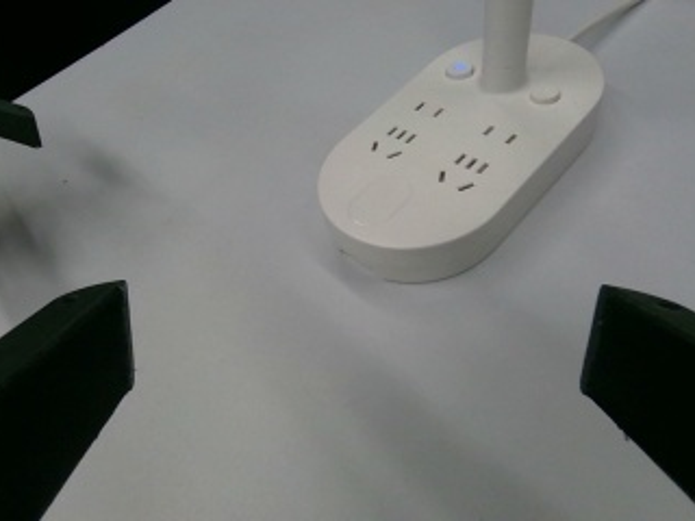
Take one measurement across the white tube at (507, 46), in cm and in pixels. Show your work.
Physical size ≈ 2.0 cm
Edge pixels: (485, 45), (526, 47)
Apparent size = √((526 − 485)² + (47 − 45)²) = 41 px
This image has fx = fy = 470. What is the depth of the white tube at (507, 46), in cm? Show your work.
Depth = focal length × physical size ÷ apparent size = 470 × 2.0 ÷ 41 = 22.9 cm
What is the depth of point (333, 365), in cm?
22.3
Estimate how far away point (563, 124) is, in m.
0.233
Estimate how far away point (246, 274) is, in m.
0.269
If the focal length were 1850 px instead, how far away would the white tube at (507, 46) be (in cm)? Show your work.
Depth = focal length × physical size ÷ apparent size = 1850 × 2.0 ÷ 41 = 90.2 cm
